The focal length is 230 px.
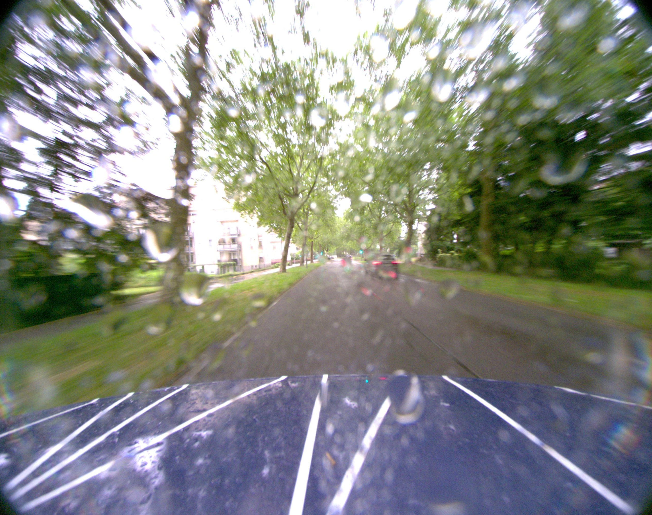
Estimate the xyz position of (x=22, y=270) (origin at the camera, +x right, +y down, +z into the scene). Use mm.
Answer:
(-13266, 582, 10183)

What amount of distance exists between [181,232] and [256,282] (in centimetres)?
957

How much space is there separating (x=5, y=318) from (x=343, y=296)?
35.9 feet

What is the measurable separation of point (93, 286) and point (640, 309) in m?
18.4

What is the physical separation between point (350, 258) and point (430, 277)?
128ft

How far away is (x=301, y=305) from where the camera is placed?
8.03 m

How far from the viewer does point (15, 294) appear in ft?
26.0

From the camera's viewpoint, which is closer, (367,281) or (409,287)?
(409,287)

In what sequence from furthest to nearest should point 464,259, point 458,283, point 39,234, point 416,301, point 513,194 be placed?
point 464,259, point 513,194, point 39,234, point 458,283, point 416,301

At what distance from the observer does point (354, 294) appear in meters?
9.85

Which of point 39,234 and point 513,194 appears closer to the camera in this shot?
point 39,234

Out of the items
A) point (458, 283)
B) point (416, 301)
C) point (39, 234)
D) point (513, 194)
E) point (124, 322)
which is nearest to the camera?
point (124, 322)

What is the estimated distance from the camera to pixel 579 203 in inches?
571

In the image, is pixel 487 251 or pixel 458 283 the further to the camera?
pixel 487 251

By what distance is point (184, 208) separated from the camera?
6.54 metres

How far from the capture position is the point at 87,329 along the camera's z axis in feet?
19.6

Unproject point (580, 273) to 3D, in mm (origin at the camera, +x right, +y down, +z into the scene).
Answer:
(14919, 939, 13659)

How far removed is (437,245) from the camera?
3087cm

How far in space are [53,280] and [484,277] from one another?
18.7 m

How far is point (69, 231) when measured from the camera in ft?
40.5

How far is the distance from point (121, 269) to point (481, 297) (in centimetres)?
1640

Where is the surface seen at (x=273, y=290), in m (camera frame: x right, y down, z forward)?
(-2.54, 1.62, 11.20)

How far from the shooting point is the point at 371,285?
1200 centimetres
